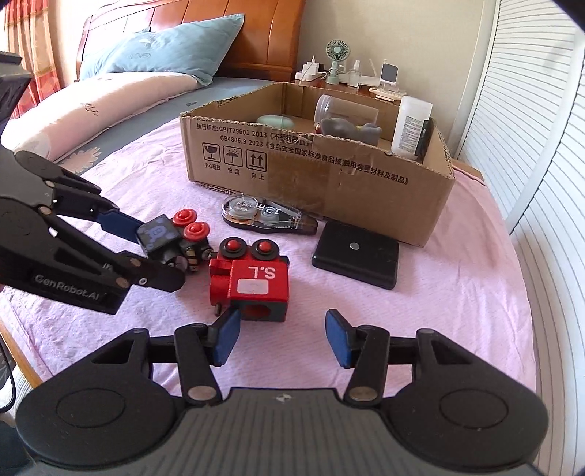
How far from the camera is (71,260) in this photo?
0.097 metres

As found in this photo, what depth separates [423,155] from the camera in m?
0.331

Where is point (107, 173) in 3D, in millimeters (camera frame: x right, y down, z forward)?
(-238, -105, 302)

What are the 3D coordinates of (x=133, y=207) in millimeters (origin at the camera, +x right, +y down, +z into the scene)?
(-157, -46, 251)

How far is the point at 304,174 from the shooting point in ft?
0.725

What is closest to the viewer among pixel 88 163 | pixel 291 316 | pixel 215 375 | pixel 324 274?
pixel 215 375

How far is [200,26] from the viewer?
2.751 ft

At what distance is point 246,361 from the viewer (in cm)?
15.2

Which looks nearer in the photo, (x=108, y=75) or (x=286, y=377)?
(x=286, y=377)

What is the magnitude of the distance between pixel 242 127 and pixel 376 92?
949mm

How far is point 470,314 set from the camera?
0.181 metres

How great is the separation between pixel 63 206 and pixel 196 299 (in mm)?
117

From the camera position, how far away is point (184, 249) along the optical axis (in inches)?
7.03

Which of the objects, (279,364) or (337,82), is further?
(337,82)

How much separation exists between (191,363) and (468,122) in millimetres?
1415

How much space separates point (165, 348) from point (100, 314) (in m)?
0.123

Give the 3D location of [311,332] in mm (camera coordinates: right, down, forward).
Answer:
(18, 52, 170)

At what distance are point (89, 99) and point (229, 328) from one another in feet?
2.658

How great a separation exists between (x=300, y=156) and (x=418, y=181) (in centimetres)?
9.6

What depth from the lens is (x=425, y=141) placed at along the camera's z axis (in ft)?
1.049

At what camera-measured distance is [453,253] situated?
9.05 inches

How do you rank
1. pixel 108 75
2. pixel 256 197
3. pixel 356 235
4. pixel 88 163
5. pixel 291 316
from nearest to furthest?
pixel 291 316 → pixel 356 235 → pixel 256 197 → pixel 88 163 → pixel 108 75

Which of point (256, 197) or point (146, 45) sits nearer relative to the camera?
point (256, 197)
